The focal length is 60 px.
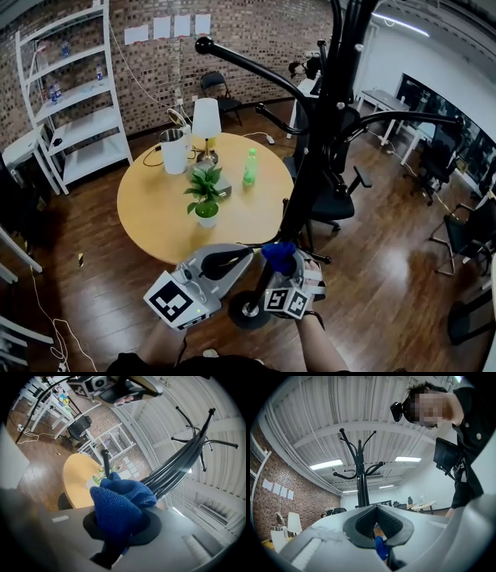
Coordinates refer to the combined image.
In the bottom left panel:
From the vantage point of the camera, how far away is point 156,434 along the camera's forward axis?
6.200 feet

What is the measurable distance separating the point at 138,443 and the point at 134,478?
5.617ft

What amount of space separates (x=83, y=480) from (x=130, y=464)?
245.0 centimetres

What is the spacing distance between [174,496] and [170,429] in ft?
11.329

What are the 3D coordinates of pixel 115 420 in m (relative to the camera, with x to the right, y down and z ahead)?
(-0.422, -2.574, 2.220)

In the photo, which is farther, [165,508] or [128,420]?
[165,508]

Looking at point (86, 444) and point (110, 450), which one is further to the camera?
point (110, 450)

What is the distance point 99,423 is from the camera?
2160 millimetres

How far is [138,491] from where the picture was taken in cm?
7.5

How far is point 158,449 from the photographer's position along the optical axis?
7.863ft

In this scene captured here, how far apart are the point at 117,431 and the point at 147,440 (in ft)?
4.626

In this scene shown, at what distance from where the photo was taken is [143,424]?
2.067 metres

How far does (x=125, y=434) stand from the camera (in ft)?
6.182

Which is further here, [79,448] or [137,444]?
[137,444]

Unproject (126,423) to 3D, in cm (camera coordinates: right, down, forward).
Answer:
(10.0, -242.4, 230.4)

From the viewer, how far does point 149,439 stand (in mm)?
2460

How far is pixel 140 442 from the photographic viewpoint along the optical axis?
2567 millimetres
